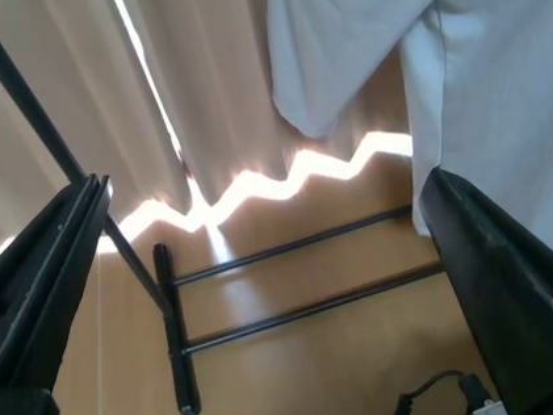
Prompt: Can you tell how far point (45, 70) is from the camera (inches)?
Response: 27.0

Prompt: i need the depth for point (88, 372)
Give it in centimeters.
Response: 84.5

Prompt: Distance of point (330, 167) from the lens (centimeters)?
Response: 108.9

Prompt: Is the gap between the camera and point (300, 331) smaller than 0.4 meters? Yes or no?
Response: no

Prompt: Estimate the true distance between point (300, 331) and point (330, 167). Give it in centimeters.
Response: 42.9

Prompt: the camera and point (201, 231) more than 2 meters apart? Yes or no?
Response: no

